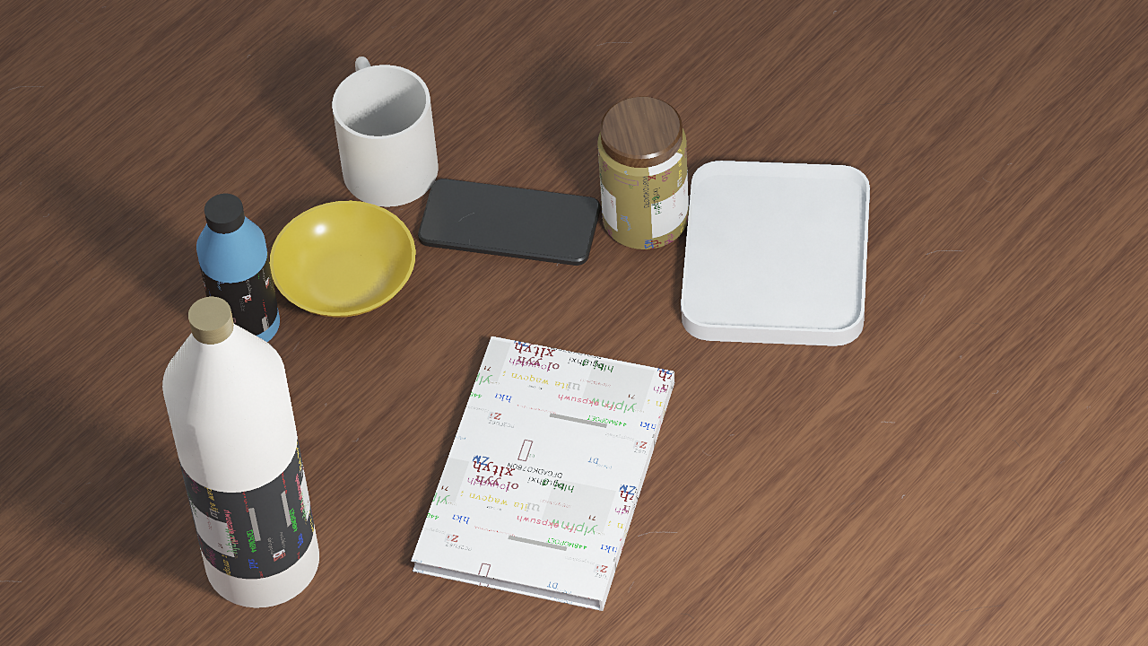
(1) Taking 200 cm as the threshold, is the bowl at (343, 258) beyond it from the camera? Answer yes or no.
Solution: Yes
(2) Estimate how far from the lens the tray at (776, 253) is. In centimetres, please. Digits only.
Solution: 280
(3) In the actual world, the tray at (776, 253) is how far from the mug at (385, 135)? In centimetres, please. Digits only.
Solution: 35
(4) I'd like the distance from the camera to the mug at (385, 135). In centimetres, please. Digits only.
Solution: 289
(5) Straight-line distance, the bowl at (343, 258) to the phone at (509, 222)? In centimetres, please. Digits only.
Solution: 14
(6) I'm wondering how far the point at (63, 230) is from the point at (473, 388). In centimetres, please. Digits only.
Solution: 39
